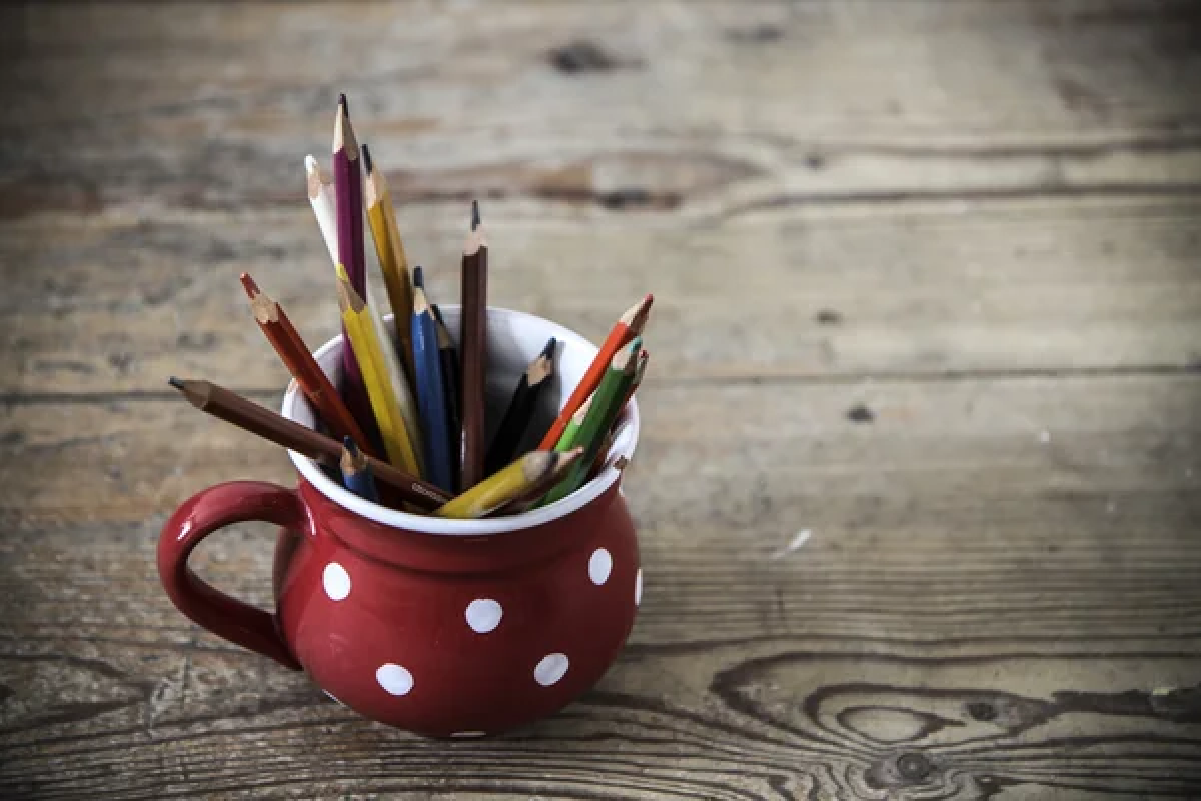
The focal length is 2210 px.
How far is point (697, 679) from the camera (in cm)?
66.1
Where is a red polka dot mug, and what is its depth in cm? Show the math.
Pixel: (431, 579)
Endpoints: (167, 591), (635, 563)
Apparent size = sqrt((635 - 167)^2 + (591 - 563)^2) = 469 px
Actual size: about 12.6 cm
Distance from the camera = focal length * actual size / apparent size = 2210 * 12.6 / 469 = 59.4 cm
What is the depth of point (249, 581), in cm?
68.7
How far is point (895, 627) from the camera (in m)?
0.680
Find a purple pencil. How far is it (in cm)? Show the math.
Pixel: (351, 247)
Endpoints: (343, 95), (367, 427)
Apparent size = sqrt((367 - 343)^2 + (427 - 95)^2) = 333 px
Actual size: about 8.6 cm
Distance from the camera = focal length * actual size / apparent size = 2210 * 8.6 / 333 = 57.1 cm
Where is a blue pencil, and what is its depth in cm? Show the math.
Pixel: (431, 393)
Endpoints: (417, 287), (443, 487)
Apparent size = sqrt((443 - 417)^2 + (487 - 287)^2) = 202 px
Actual size: about 5.4 cm
Distance from the camera = focal length * actual size / apparent size = 2210 * 5.4 / 202 = 59.1 cm
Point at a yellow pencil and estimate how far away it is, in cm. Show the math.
Pixel: (391, 257)
Endpoints: (365, 145), (415, 379)
Apparent size = sqrt((415 - 365)^2 + (379 - 145)^2) = 239 px
Actual size: about 6.3 cm
Distance from the camera = focal length * actual size / apparent size = 2210 * 6.3 / 239 = 58.3 cm
